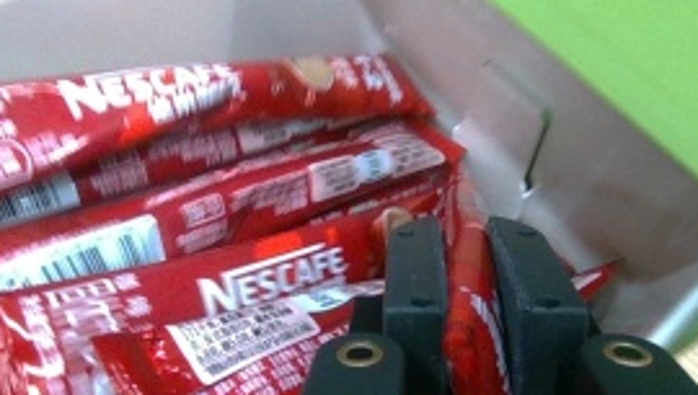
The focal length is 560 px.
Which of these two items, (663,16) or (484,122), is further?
(484,122)

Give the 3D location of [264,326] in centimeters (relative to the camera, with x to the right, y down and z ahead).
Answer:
(-1.5, 2.3, 9.9)

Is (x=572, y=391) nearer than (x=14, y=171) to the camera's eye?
Yes

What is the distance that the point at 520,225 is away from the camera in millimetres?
104

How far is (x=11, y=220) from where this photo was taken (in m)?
0.123

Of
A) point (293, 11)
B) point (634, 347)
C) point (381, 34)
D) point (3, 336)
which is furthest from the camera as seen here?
point (381, 34)

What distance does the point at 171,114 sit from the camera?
13.7cm

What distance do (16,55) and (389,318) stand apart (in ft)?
0.355

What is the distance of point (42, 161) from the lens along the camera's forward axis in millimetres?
122

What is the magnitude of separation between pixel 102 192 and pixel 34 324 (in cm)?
4.4

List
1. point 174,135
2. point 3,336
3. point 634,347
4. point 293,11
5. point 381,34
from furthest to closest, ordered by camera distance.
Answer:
point 381,34
point 293,11
point 174,135
point 3,336
point 634,347

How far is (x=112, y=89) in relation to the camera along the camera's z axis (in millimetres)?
132

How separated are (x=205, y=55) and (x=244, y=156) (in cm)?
3.1

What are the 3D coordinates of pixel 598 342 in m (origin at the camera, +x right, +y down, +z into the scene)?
(0.032, 0.019, 0.068)

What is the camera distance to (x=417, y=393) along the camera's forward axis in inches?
2.98

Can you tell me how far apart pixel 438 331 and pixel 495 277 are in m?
0.023

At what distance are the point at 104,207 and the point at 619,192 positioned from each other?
0.412 ft

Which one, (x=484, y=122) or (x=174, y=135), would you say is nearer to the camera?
(x=174, y=135)

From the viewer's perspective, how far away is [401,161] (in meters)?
0.180

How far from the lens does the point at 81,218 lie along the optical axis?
0.123 metres

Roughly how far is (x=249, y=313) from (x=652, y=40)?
0.297ft

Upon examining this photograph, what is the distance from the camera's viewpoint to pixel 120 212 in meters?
0.121

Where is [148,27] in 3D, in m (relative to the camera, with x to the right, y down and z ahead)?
(-0.050, -0.042, 0.150)
